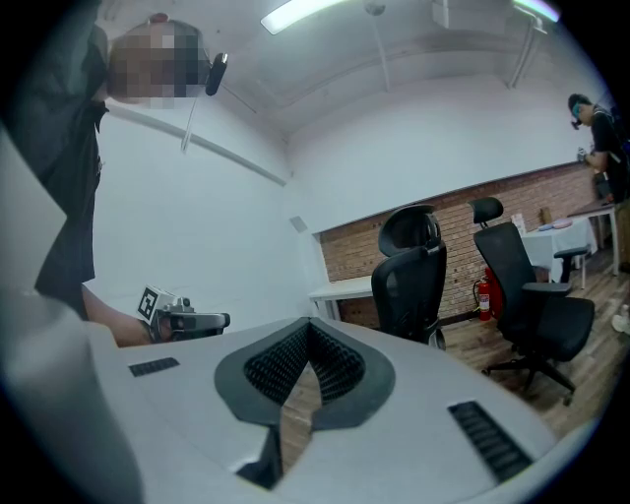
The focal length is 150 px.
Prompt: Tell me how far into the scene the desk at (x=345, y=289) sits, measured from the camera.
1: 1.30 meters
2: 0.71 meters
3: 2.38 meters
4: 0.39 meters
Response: 1

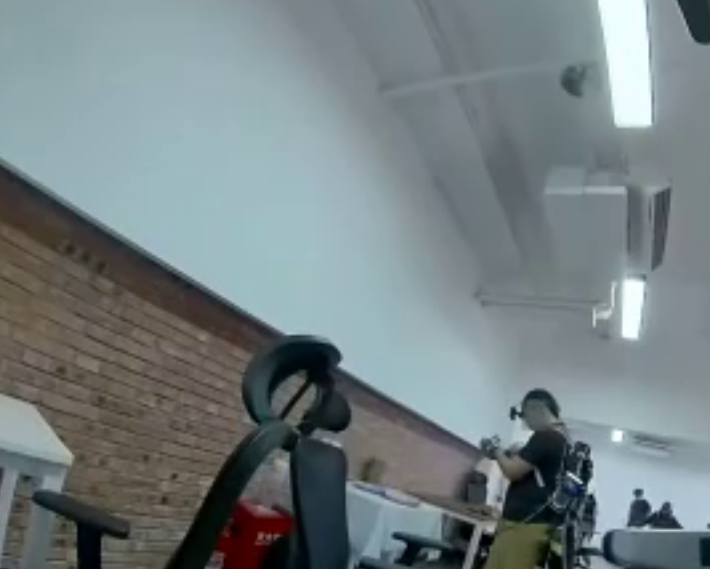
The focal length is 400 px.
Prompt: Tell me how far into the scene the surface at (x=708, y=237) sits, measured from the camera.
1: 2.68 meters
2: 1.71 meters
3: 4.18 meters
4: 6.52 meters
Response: 1

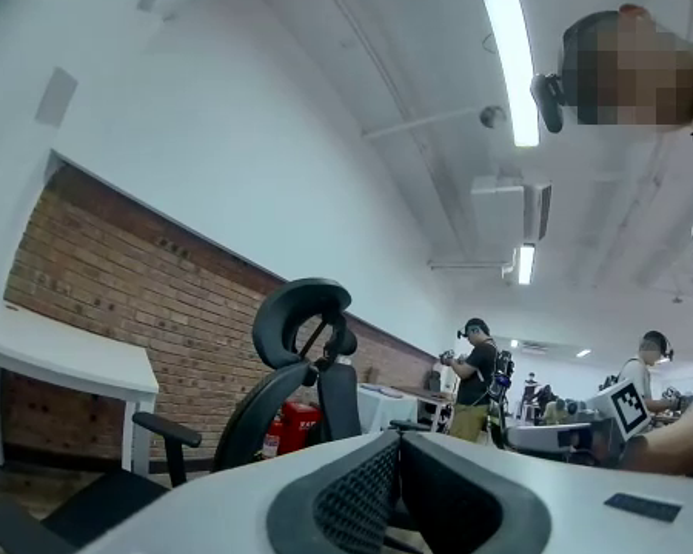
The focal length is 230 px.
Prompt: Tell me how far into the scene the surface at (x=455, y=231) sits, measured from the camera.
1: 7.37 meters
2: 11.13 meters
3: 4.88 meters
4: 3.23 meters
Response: 4

